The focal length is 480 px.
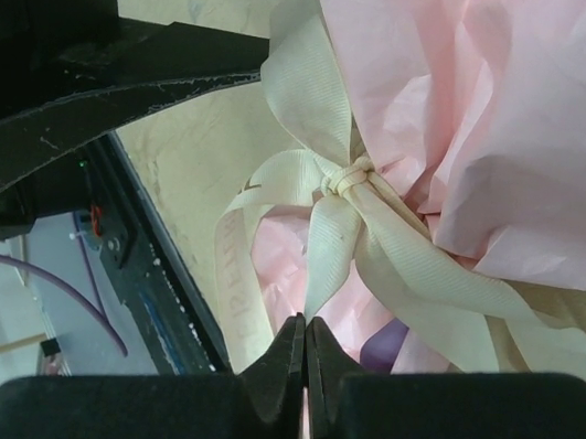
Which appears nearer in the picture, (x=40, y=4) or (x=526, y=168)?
(x=526, y=168)

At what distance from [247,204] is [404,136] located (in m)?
0.097

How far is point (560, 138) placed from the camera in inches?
2.67

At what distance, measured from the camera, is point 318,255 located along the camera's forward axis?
0.144m

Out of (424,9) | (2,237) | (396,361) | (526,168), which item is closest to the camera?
(526,168)

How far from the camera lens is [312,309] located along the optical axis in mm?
147

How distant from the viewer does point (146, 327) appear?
49.4 centimetres

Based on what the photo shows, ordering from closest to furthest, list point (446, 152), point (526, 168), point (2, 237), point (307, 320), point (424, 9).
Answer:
point (526, 168), point (424, 9), point (446, 152), point (307, 320), point (2, 237)

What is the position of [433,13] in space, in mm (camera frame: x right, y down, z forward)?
(31, -46, 104)

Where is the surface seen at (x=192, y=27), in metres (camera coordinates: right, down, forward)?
(-0.038, -0.073, 0.181)

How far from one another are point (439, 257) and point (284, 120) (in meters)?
0.064

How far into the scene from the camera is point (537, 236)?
10.9 centimetres

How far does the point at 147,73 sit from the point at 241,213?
84 mm

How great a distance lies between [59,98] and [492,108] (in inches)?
4.58

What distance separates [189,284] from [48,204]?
0.180 m

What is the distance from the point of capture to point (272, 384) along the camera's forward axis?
0.280ft

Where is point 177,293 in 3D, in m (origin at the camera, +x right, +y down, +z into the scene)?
(-0.103, 0.066, 0.432)

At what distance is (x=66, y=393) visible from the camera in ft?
0.110

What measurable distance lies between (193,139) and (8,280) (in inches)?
117.96

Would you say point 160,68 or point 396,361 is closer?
point 160,68

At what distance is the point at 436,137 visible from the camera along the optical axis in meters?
0.122

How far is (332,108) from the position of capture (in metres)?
0.143

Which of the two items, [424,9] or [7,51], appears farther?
[7,51]
